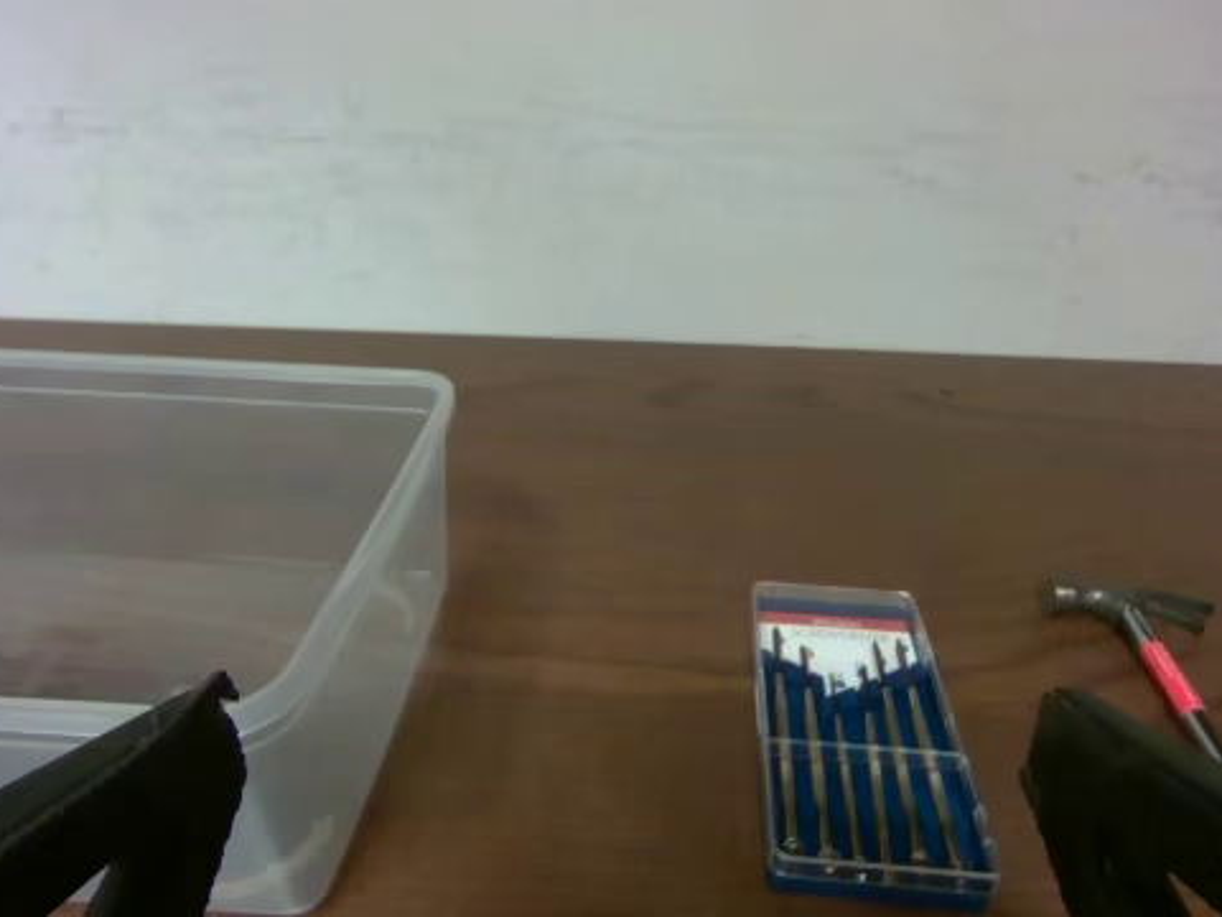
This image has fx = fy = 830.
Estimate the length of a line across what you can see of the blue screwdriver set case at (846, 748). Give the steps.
Actual size: about 7.1 cm
Opposite edges: (762, 754), (957, 741)
Size in pixels = sqrt((957 - 762)^2 + (754 - 741)^2) = 195 px
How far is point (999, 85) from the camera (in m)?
0.528
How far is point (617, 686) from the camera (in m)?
0.324
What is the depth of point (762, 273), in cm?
59.3
